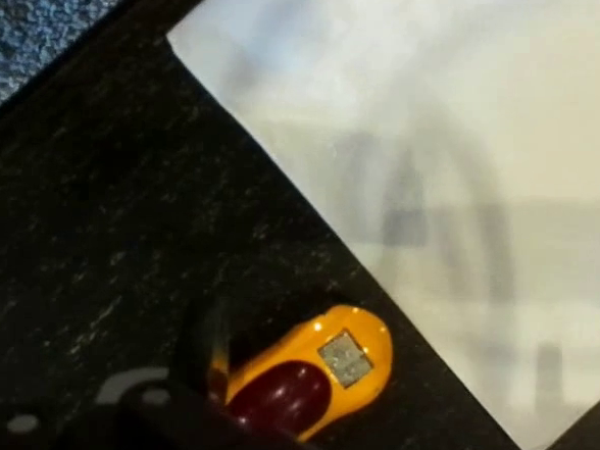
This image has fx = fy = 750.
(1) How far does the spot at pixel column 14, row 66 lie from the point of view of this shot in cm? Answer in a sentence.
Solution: That's 55.1 cm.
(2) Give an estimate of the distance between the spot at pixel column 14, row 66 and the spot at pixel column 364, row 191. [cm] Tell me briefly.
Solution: Best guess: 42.3 cm.
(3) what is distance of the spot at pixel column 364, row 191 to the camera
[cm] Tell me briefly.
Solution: Estimated at 21.2 cm.
